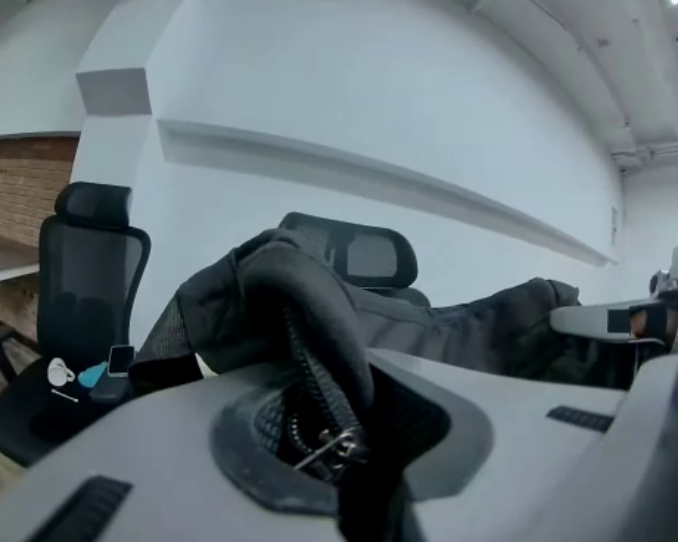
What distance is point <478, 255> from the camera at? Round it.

129 cm.

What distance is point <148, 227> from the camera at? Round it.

81 cm.

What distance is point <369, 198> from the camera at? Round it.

106 cm.

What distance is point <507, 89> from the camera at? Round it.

99 cm.

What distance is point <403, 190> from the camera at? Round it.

109 cm.

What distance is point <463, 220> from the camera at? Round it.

122 cm.

